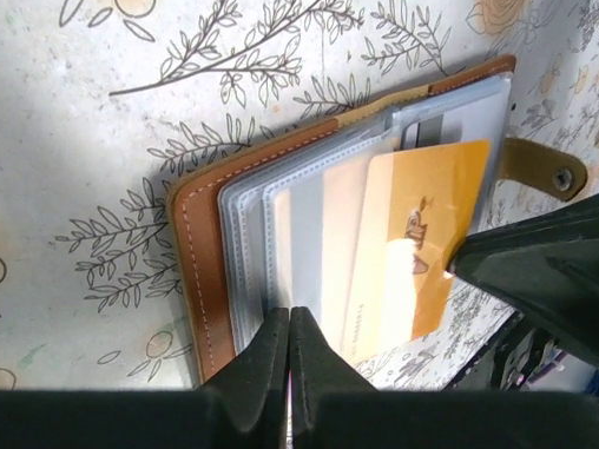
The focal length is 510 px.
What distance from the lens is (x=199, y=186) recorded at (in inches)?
4.84

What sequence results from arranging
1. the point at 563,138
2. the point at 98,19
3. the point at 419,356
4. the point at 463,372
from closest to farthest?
the point at 98,19, the point at 419,356, the point at 563,138, the point at 463,372

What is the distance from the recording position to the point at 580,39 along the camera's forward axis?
261 millimetres

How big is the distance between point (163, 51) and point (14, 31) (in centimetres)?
2.9

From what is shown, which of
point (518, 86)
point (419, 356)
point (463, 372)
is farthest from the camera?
point (463, 372)

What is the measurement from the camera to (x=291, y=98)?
0.140 metres

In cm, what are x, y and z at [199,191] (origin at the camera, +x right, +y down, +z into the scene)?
(-2.4, -0.8, 12.3)

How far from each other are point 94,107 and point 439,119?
0.368 feet

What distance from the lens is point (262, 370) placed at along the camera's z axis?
9.1 cm

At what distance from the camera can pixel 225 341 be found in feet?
0.477

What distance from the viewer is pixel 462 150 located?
17.7 cm

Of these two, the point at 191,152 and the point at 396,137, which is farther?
the point at 396,137

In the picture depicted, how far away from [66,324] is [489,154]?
167 mm

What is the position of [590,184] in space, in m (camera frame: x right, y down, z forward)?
(0.214, -0.029, 0.374)

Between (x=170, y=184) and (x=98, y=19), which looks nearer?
(x=98, y=19)

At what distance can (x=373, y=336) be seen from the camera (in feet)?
0.632

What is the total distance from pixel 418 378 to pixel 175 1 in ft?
0.784

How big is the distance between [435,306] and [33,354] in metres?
0.154

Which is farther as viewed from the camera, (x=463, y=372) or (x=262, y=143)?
(x=463, y=372)

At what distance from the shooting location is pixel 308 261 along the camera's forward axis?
15.0cm

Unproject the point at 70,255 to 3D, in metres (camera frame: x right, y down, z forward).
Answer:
(-0.051, 0.007, 0.112)

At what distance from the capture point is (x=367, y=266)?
6.70 inches

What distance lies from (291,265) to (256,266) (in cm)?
1.3
